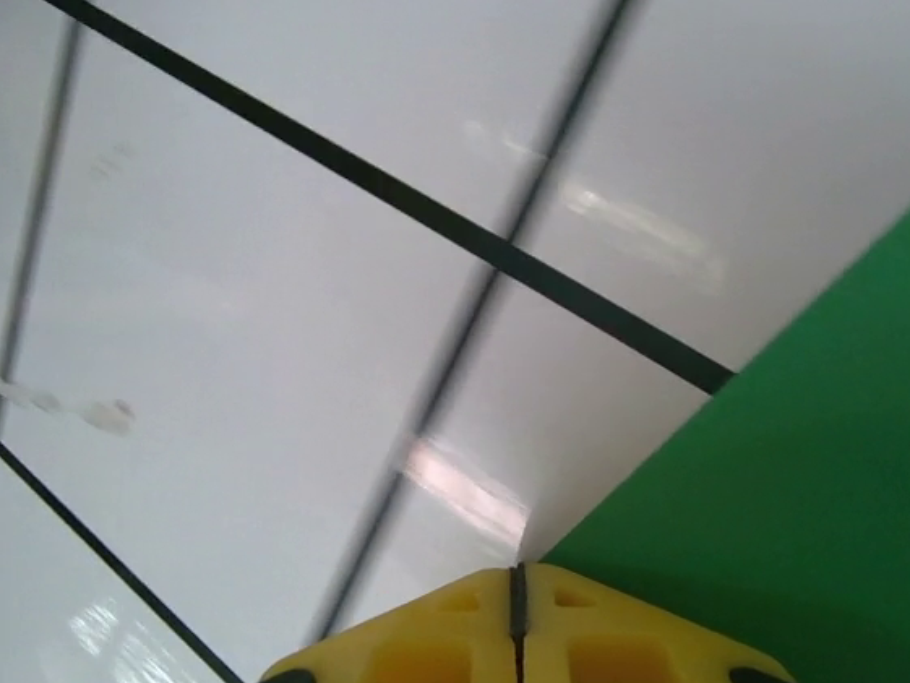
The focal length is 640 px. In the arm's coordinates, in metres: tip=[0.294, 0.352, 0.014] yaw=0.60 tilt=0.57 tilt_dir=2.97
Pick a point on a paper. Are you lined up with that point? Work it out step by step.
Paper: pixel (831, 459)
Spot straight below the gripper: (527, 596)
Gap right in the image ≈ 0.040 m
Gap up in the image ≈ 0.025 m
Image right, in the arm's axes = (cos(yaw), sin(yaw)) = (cos(0.60), sin(0.60)) = (0.825, 0.565)
Image up, in the arm's axes = (-sin(yaw), cos(yaw)) = (-0.565, 0.825)
Move = gap right · image right + gap up · image up = 0.040 · (0.825, 0.565) + 0.025 · (-0.565, 0.825) = (0.019, 0.043) m
Target = tip + move = (0.294, 0.352) + (0.019, 0.043) = (0.313, 0.395) m
Distance to move = √(0.019² + 0.043²) = 0.047 m
Lined up (within 0.02 m)? 0.047 ≥ 0.02, so no
